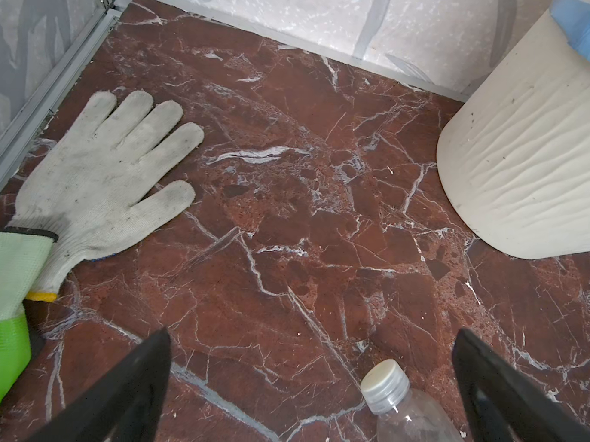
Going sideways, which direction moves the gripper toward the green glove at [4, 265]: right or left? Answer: left
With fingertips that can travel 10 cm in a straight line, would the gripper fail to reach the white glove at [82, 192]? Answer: yes
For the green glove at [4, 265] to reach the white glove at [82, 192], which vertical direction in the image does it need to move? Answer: up
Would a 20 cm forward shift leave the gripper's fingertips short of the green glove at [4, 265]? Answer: no
